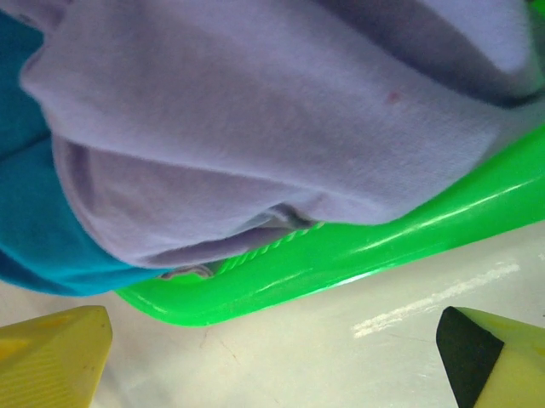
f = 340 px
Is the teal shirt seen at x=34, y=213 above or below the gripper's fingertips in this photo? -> above
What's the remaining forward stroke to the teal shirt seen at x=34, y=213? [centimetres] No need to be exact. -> 5 centimetres
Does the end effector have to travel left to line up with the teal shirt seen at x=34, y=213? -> yep
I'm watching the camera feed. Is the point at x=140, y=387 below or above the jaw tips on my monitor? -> below
